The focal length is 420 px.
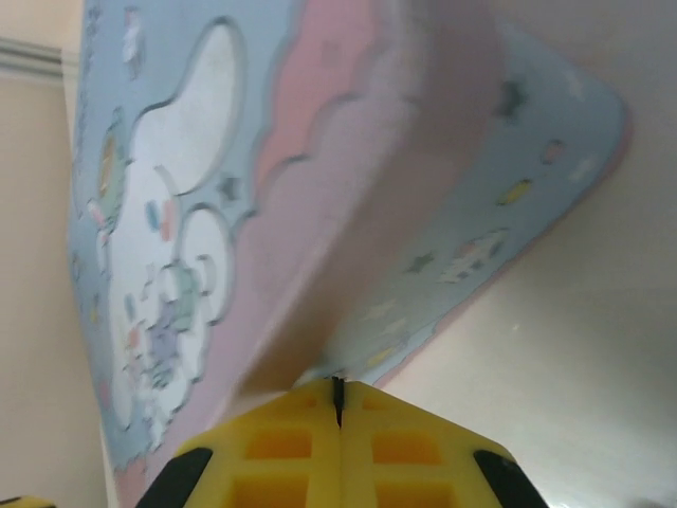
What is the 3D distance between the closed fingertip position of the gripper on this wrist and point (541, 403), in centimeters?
5.2

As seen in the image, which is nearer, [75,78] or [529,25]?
[529,25]

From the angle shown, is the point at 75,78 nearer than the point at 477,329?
No

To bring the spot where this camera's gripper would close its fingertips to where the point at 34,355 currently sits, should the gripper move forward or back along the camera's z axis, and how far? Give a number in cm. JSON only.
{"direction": "forward", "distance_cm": 48.4}

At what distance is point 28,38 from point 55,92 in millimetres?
74

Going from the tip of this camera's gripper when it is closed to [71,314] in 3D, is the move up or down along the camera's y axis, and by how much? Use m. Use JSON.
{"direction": "down", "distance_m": 0.059}

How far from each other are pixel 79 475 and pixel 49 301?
26.0cm

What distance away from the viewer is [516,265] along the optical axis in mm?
108

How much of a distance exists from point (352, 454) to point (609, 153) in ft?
0.264

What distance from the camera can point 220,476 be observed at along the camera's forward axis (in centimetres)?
5.7

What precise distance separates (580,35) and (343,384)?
0.093 metres

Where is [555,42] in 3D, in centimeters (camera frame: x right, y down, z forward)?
(5.2, -4.9, 9.6)

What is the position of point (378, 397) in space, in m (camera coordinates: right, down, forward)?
(0.008, 0.029, 0.082)

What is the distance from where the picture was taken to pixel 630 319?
89 mm

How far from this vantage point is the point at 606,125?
0.272 feet

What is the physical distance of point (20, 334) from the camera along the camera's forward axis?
0.570 m

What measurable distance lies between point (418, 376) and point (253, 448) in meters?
0.078

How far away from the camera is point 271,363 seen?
0.081 meters

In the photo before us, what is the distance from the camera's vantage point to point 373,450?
68mm

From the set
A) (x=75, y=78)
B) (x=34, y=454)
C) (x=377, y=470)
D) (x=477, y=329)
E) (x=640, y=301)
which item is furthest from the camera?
(x=34, y=454)

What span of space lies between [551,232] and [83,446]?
0.723 m

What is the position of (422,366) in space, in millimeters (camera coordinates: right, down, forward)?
(28, 37, 132)

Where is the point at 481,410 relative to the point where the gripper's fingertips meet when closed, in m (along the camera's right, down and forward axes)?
(0.040, 0.011, 0.024)

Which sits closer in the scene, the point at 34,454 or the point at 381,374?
the point at 381,374

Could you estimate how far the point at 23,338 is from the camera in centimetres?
57.1

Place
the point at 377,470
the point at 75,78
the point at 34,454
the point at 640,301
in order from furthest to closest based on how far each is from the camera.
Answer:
the point at 34,454 → the point at 75,78 → the point at 640,301 → the point at 377,470

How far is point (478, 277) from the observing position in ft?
0.351
